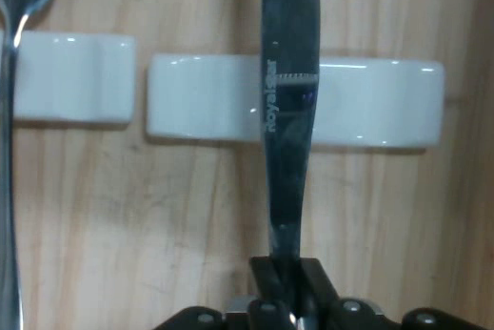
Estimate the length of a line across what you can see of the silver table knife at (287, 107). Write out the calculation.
Physical size ≈ 1.6 cm
Opposite edges: (262, 107), (315, 107)
Size in pixels = 315 - 262 = 53 px
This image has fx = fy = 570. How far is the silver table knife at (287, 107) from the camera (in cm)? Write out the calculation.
Distance from the camera = focal length × physical size / size in pixels = 570 × 1.6 / 53 = 17.2 cm
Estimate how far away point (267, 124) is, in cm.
17.7
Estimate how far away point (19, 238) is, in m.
0.244
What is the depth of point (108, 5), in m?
0.232
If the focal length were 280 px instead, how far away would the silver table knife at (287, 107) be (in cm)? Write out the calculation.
Distance from the camera = focal length × physical size / size in pixels = 280 × 1.6 / 53 = 8.5 cm
